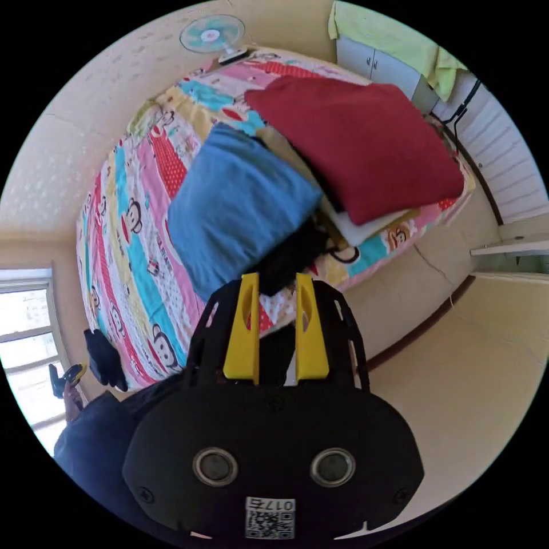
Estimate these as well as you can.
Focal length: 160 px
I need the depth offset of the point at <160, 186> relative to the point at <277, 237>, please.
~23.7 centimeters
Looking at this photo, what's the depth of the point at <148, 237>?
~49.9 centimeters
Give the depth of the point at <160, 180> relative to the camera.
~47.6 centimeters
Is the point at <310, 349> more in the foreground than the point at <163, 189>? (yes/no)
yes
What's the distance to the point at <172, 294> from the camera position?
~46.8 centimeters
